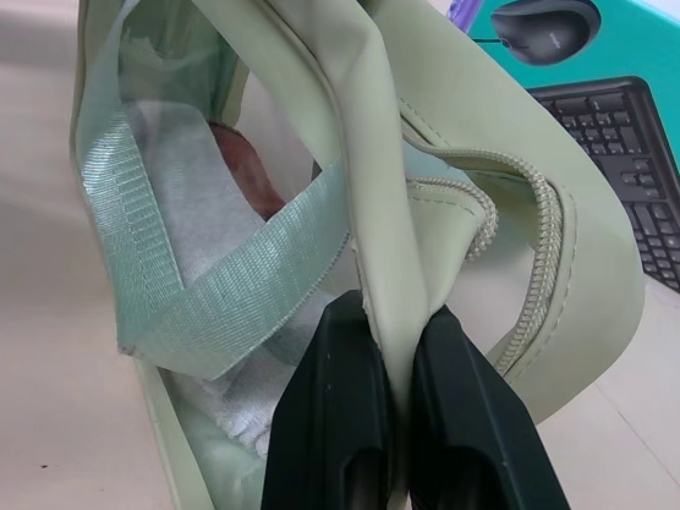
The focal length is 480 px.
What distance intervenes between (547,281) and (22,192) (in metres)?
0.255

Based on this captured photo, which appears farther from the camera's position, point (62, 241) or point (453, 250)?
point (62, 241)

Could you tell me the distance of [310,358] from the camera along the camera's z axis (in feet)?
0.230

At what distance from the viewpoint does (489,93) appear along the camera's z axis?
117mm

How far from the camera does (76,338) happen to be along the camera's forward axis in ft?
0.670

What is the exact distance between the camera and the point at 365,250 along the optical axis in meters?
0.075

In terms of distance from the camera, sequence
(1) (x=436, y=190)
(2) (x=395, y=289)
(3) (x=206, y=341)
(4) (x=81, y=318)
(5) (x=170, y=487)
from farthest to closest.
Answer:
(4) (x=81, y=318), (5) (x=170, y=487), (3) (x=206, y=341), (1) (x=436, y=190), (2) (x=395, y=289)

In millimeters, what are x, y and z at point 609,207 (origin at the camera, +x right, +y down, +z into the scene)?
(57, -10, 103)

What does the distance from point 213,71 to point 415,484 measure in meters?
0.183

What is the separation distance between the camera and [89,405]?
0.621 ft

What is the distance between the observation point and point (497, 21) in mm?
351

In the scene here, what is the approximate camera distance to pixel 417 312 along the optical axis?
0.072 m

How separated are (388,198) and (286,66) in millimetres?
50

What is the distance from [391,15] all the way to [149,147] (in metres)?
0.107

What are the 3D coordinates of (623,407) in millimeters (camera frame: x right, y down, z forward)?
(168, 91, 289)

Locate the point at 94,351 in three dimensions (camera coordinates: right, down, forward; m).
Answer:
(-0.104, 0.041, 0.203)

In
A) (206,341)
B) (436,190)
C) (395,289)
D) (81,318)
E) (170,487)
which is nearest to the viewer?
(395,289)

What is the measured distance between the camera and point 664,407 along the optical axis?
302mm

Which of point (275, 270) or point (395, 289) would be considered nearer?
point (395, 289)

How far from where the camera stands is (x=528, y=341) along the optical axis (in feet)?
0.290

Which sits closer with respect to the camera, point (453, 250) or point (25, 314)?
point (453, 250)

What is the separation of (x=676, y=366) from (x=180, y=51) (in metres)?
0.364

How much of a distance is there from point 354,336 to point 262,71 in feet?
0.249
